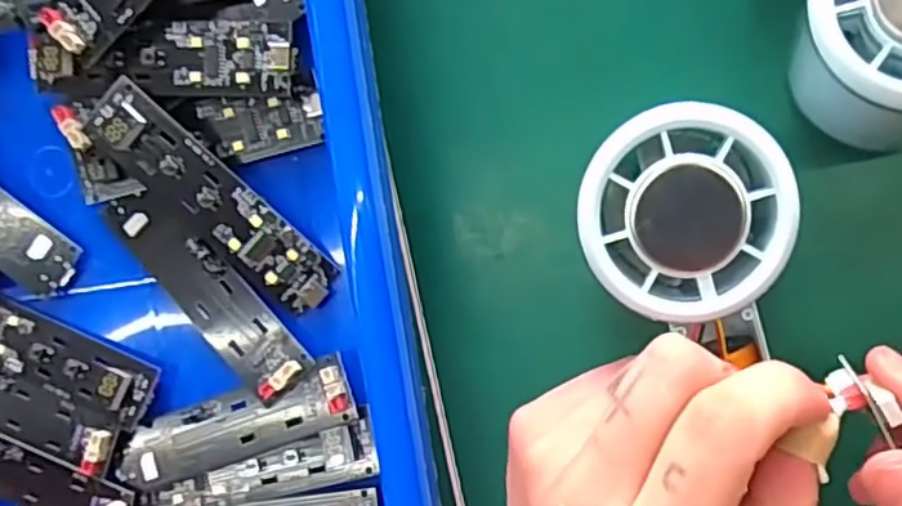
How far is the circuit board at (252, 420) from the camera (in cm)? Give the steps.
Endpoints: (117, 472), (350, 387)
True size ≈ 8.4 cm
Size in pixels = √((350 - 117)² + (472 - 387)²) = 248 px
Focal length ≈ 760 px
Depth = focal length × true size / size in pixels = 760 × 8.4 / 248 = 25.7 cm
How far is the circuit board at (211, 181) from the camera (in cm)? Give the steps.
Endpoints: (96, 100), (326, 297)
True size ≈ 10.0 cm
Size in pixels = √((326 - 96)² + (297 - 100)²) = 303 px
Depth = focal length × true size / size in pixels = 760 × 10.0 / 303 = 25.1 cm
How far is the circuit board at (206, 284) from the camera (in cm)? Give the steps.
Endpoints: (128, 196), (291, 386)
True size ≈ 8.5 cm
Size in pixels = √((291 - 128)² + (386 - 196)²) = 250 px
Depth = focal length × true size / size in pixels = 760 × 8.5 / 250 = 25.8 cm
